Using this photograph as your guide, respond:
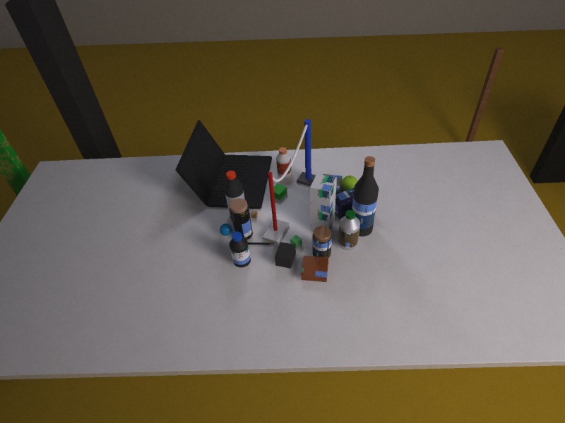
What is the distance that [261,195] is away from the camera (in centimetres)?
153.2

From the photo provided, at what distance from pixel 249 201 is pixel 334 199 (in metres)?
0.34

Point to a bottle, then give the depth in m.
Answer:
(349,231), 1.276 m

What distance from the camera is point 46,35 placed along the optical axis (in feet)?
5.56

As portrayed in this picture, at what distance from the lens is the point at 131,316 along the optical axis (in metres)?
1.22

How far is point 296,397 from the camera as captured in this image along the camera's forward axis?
5.905 ft

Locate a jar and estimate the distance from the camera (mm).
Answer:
(321, 242), 1256 mm

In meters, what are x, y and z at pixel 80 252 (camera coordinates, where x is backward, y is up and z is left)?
(-1.403, -0.139, 0.694)

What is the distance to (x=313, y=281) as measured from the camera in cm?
126.6

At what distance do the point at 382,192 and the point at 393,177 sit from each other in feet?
0.33

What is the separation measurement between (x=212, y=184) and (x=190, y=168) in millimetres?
135

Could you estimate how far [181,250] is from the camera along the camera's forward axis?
4.534 ft

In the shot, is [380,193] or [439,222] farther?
[380,193]

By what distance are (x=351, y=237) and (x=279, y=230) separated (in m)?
0.25

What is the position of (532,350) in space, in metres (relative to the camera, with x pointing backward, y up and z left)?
(-1.078, -0.366, -0.660)

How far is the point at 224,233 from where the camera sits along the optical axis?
1392 mm

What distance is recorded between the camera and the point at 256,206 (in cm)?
149.2

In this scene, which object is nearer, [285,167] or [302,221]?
[302,221]

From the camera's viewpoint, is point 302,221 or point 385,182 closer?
point 302,221
